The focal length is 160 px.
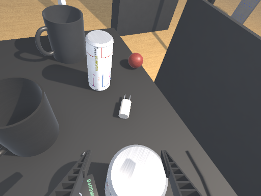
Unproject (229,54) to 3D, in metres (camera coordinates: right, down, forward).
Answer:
(0.350, -0.154, 0.557)

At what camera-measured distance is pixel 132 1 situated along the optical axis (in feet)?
4.98

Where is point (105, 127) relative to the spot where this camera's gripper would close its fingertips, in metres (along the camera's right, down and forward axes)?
(-0.050, 0.003, 0.165)

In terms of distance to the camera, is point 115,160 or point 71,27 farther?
point 71,27

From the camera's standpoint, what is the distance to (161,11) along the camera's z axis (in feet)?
5.79

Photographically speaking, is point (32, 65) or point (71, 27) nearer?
point (71, 27)

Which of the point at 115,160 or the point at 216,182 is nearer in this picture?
the point at 115,160

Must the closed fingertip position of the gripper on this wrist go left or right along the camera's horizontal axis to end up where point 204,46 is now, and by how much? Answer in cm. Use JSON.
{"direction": "right", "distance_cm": 30.2}

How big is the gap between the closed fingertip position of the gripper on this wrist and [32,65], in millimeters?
371

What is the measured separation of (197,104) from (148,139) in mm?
511

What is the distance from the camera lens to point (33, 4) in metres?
1.88

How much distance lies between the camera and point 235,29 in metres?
0.52

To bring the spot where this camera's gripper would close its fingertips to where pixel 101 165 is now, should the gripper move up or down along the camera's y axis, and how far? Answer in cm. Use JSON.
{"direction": "down", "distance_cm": 6.3}

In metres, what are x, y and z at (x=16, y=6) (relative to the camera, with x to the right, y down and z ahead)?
(-1.307, -1.045, 1.799)

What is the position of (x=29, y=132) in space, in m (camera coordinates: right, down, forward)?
(-0.144, 0.050, 0.225)

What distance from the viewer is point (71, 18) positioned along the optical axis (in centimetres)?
41.6

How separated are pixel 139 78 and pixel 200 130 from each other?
1.707 ft

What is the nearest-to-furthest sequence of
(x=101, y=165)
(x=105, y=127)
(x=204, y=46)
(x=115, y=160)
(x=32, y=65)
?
1. (x=115, y=160)
2. (x=101, y=165)
3. (x=105, y=127)
4. (x=32, y=65)
5. (x=204, y=46)

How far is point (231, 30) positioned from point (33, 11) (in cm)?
205.0

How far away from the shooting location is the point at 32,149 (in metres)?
0.26

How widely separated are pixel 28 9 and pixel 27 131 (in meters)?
2.17

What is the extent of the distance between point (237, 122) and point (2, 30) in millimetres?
2018

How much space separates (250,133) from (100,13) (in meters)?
2.05

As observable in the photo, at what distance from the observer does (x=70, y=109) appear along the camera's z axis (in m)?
0.35

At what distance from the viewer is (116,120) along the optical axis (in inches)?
13.74

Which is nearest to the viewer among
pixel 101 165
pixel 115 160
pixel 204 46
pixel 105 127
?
pixel 115 160

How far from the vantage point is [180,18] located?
0.70 metres
